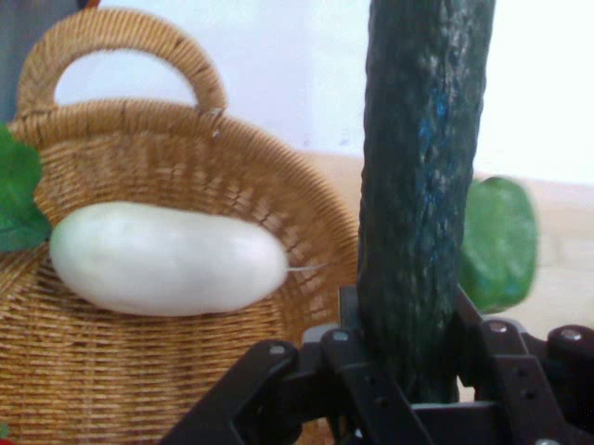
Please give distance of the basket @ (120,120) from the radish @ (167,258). Approximately 9.7cm
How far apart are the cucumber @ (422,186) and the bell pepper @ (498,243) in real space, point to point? Approximately 21.4cm
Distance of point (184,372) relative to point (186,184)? Approximately 11.8cm
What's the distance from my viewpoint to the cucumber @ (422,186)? Approximately 13.6cm
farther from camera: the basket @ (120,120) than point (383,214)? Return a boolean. True
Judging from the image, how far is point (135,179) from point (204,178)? Approximately 4.4cm
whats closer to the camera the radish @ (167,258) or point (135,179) The radish @ (167,258)
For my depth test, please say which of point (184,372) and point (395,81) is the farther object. Point (184,372)
